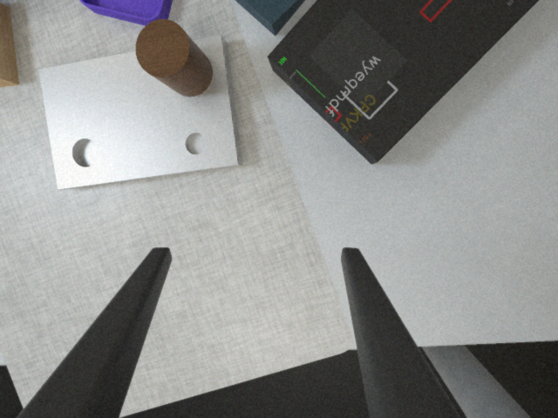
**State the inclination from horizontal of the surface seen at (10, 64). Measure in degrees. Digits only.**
90

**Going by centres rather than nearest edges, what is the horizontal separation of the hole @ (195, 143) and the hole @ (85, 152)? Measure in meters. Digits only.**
0.097

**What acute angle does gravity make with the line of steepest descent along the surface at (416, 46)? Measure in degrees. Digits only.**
90

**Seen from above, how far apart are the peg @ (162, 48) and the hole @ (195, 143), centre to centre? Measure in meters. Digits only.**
0.056

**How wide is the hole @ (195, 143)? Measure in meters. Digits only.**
0.018

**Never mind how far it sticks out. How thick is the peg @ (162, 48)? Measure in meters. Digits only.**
0.037

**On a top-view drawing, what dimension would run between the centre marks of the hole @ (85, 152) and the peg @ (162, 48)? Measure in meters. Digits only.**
0.112

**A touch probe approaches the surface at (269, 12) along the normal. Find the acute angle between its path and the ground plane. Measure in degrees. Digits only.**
75

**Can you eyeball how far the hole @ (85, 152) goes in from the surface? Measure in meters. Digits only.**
0.008

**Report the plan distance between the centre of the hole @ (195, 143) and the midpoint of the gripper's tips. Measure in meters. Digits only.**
0.096

